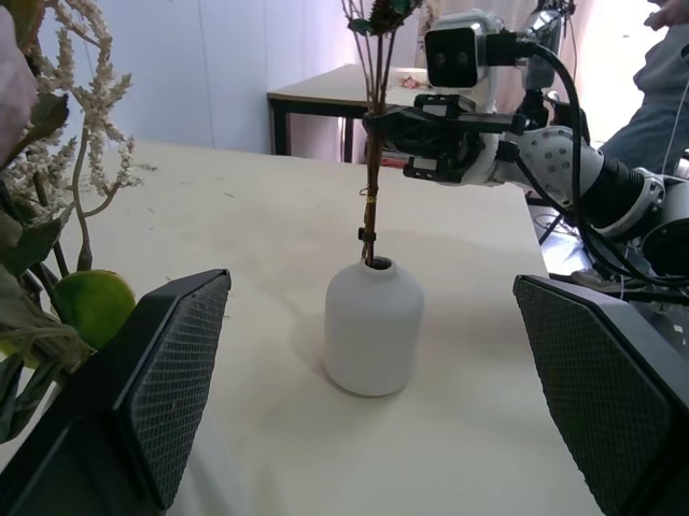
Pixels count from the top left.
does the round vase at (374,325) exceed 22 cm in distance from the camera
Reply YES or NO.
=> YES
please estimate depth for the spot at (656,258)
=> approx. 33.7 cm
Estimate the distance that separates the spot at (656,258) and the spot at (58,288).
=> approx. 39.6 cm
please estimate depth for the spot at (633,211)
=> approx. 34.3 cm
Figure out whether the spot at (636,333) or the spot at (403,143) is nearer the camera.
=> the spot at (636,333)
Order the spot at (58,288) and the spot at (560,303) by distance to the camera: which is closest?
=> the spot at (560,303)
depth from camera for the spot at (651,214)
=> approx. 34.3 cm
